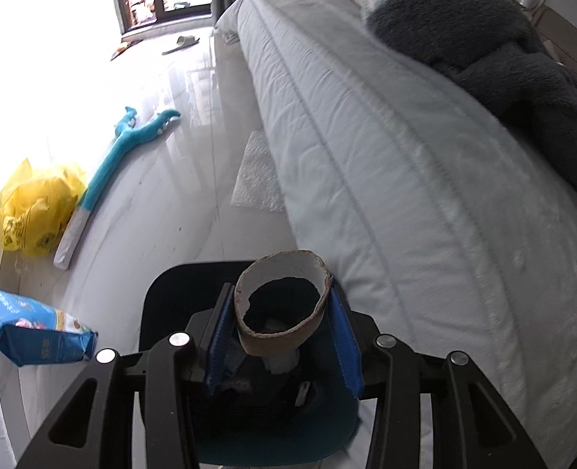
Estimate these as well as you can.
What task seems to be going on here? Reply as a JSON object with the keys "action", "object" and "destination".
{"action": "drop", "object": "cardboard ring", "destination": "dark bin"}

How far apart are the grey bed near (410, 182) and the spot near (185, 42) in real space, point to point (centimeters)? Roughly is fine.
around 159 cm

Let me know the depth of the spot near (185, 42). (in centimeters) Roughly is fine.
around 111 cm

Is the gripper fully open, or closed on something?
Closed on something

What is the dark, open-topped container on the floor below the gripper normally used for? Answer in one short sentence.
It is normally used for holding rubbish.

